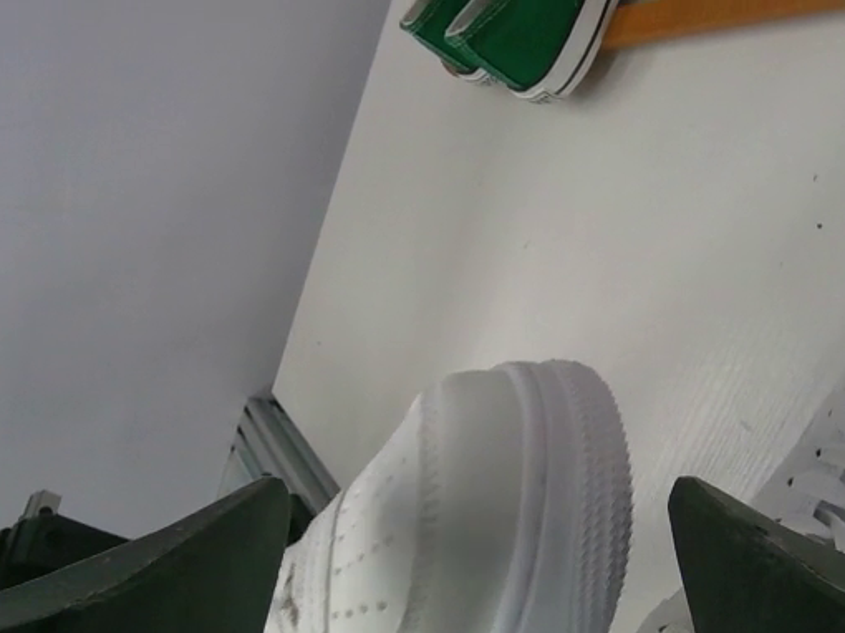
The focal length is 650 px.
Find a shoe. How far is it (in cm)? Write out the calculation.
Pixel: (537, 45)
Endpoints: (459, 49), (597, 49)
Apparent size = 597 − 459 = 138 px
Physical size ≈ 8.1 cm
Depth = focal length × physical size / apparent size = 650 × 8.1 / 138 = 38.2 cm
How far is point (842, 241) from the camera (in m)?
0.287
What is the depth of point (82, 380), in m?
0.711
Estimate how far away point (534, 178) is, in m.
0.453
